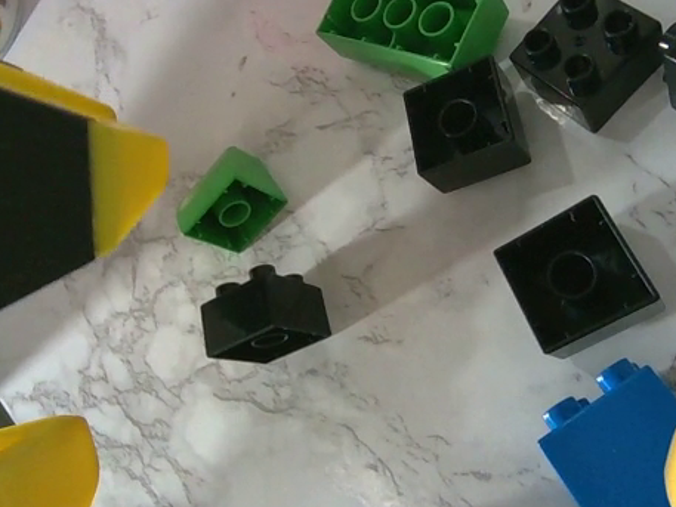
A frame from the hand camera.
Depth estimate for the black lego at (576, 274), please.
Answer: Roughly 14.9cm
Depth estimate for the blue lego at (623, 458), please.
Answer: Roughly 12.5cm
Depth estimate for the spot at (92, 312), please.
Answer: Roughly 29.2cm
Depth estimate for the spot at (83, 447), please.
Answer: Roughly 9.5cm
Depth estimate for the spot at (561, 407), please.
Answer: Roughly 13.8cm
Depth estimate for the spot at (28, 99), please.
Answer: Roughly 13.2cm
